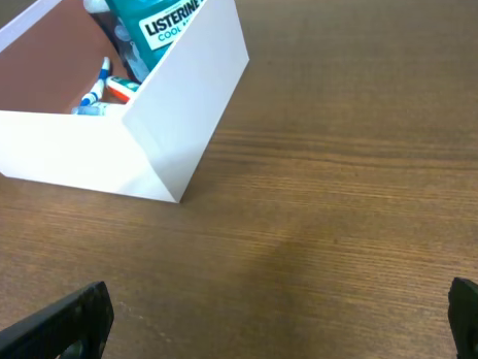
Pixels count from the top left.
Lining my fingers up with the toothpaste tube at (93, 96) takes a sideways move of 17.8 centimetres to the left.
